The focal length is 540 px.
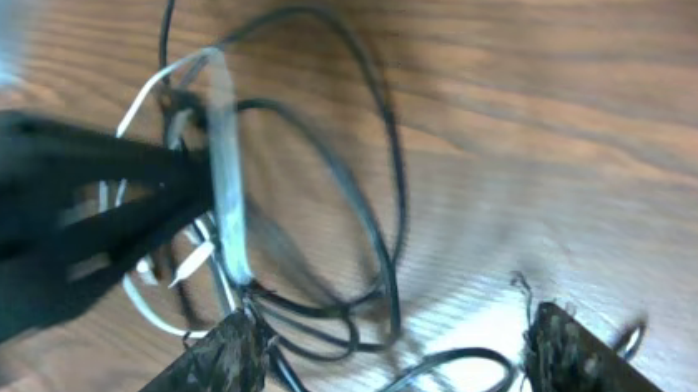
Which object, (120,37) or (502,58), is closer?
(502,58)

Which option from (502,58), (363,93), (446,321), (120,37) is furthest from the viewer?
(120,37)

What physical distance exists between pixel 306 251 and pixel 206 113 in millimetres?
119

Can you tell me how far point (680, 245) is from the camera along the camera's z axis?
0.22 meters

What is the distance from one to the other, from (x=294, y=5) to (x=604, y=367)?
0.977 ft

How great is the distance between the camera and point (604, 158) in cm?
23.9

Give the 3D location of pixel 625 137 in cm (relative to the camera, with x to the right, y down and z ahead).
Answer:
(12.4, -2.6, 23.4)

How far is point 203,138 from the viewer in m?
0.37

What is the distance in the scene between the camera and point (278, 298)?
1.112ft

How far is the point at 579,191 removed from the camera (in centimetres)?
24.5

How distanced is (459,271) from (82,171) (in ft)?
0.59

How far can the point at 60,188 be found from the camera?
18.3 centimetres

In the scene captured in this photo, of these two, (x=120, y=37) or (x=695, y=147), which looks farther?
(x=120, y=37)

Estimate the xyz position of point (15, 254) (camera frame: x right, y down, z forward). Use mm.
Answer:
(-102, 18, 172)

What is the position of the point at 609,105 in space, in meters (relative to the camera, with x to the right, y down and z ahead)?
(0.119, -0.041, 0.237)

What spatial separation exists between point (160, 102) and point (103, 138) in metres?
0.18

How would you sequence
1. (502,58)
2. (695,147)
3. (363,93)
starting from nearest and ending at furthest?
(695,147) < (502,58) < (363,93)

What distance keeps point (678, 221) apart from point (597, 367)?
0.618 ft

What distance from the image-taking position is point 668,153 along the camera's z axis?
225 millimetres

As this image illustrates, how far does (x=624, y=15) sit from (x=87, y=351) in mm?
438

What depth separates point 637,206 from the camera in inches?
9.16

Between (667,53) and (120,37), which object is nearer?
(667,53)

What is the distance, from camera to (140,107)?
39.9 cm
